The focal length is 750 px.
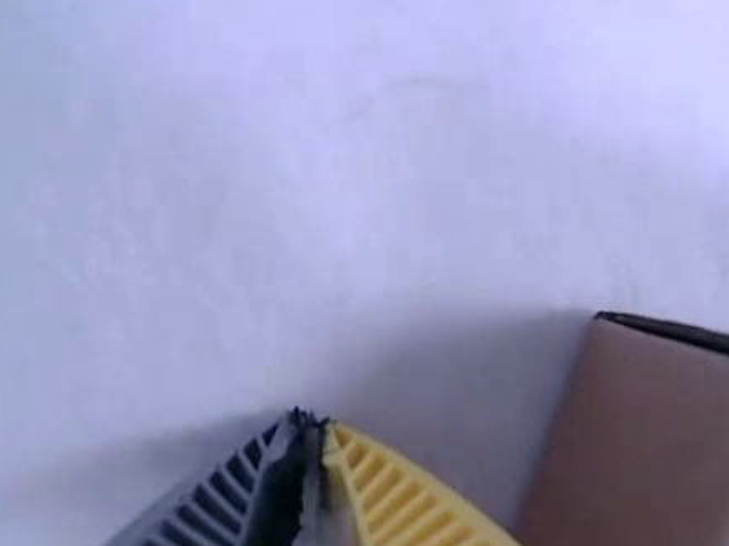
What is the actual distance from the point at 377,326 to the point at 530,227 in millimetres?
36

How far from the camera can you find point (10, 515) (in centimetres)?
14.1

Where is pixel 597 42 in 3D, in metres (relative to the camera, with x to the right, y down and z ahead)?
(0.044, -0.044, 0.147)

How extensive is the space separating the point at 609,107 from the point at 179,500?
0.11m

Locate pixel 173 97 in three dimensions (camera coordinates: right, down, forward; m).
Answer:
(-0.035, -0.032, 0.138)

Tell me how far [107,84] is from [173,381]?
5.5 centimetres

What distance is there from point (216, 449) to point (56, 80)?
2.89 inches

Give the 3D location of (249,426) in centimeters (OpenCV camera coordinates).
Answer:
(-2.2, 3.0, 14.5)

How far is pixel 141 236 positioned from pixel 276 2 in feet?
0.16

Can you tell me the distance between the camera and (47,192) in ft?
0.45

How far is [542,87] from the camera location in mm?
146

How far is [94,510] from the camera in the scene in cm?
14.2

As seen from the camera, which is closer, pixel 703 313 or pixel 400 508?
pixel 400 508

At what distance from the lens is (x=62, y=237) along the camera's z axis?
0.14 metres

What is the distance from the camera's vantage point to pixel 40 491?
0.462 ft

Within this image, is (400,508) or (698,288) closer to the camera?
(400,508)

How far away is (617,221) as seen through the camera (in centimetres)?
15.1

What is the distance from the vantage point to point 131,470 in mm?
143

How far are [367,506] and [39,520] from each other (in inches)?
2.77

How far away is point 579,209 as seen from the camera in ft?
0.49
